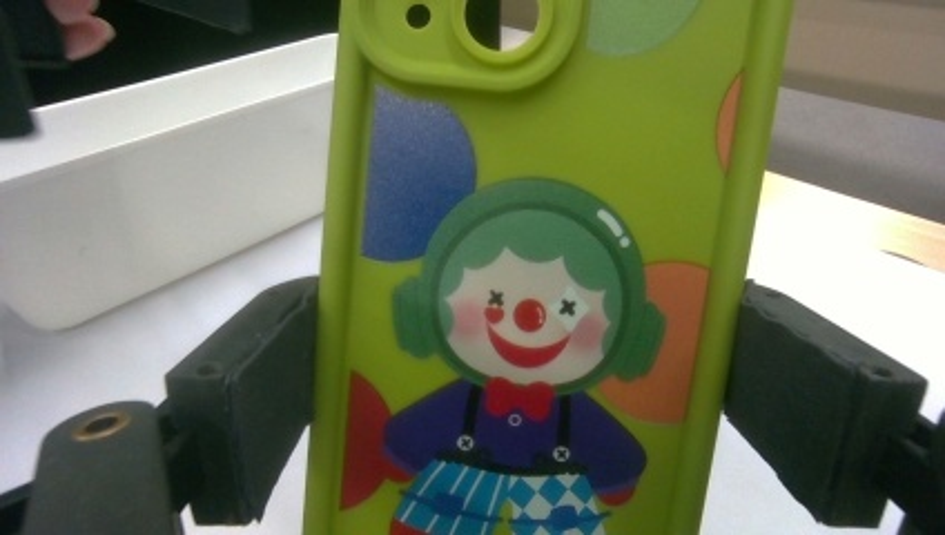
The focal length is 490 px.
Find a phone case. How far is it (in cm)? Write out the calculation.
Pixel: (547, 166)
Edges: (325, 252), (743, 280)
Apparent span = √((743 − 325)² + (280 − 252)²) = 419 px
Real span ≈ 6.9 cm
Distance = focal length × real span ÷ apparent span = 490 × 6.9 ÷ 419 = 8.1 cm
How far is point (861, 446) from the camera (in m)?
0.063
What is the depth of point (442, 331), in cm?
8.2
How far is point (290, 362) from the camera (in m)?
0.075
